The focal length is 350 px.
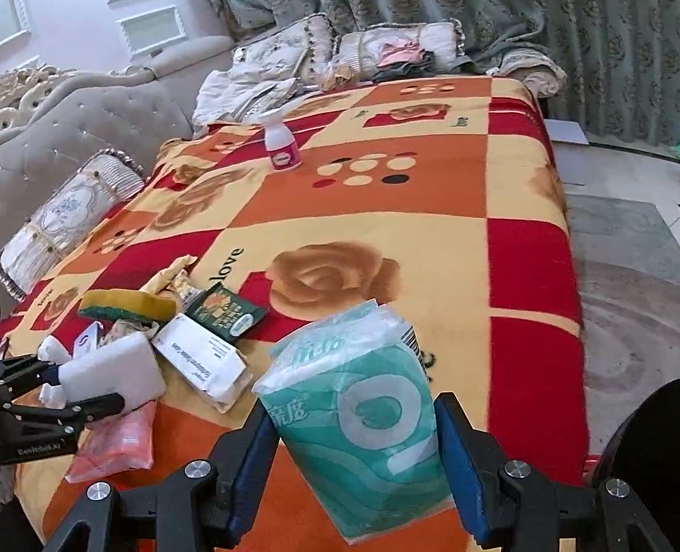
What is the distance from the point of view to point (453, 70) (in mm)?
1250

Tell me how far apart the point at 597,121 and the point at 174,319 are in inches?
85.84

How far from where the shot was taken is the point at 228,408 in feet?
0.77

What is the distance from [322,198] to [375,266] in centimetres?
16.8

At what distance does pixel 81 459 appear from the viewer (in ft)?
0.63

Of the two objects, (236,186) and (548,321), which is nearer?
(548,321)

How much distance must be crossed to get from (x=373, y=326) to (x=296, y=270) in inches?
9.90

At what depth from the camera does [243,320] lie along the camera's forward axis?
29.6 centimetres

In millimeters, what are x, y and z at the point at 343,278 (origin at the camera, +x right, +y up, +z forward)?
(4, -2, 318)

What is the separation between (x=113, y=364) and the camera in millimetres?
233

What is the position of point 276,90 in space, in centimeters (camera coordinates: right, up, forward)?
(-32.2, 94.3, 158.6)

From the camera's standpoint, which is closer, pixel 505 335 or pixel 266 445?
pixel 266 445

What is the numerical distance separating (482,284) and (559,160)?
1.26 meters

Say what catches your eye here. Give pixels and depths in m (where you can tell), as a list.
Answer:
- bed [407, 204]: 0.384 m
- teal tissue pack [364, 421]: 0.091 m
- headboard [36, 158]
- block [116, 372]: 0.233 m

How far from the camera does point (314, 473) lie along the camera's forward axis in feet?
0.32

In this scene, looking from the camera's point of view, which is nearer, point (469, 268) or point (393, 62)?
point (469, 268)

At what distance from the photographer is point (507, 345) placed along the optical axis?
0.716 ft

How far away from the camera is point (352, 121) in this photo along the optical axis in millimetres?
698
